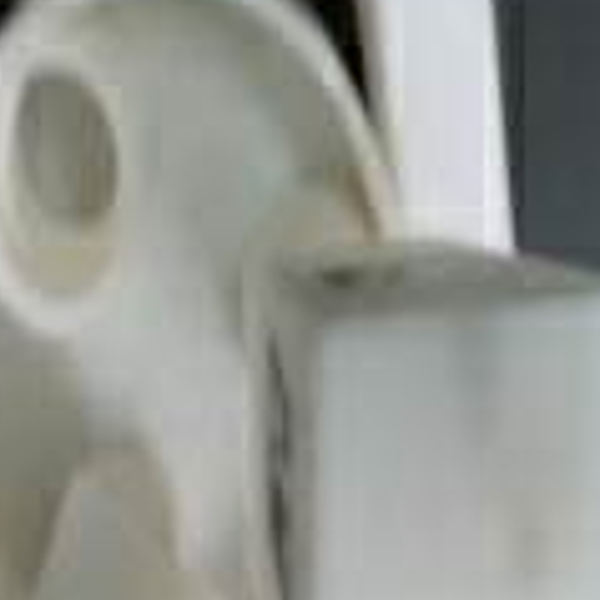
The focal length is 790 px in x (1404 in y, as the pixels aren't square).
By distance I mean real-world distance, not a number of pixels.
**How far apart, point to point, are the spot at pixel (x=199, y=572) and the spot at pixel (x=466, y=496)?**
About 10.8 cm.

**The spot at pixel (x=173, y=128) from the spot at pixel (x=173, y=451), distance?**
About 4.2 cm.

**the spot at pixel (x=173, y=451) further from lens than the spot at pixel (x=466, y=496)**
Yes.

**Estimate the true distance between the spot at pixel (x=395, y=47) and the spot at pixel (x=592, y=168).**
About 6.7 cm.

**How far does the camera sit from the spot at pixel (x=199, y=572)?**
About 18.6 cm.

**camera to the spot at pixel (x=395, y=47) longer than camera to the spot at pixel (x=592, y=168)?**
No.

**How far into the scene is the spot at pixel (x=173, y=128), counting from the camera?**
About 16.4 cm.

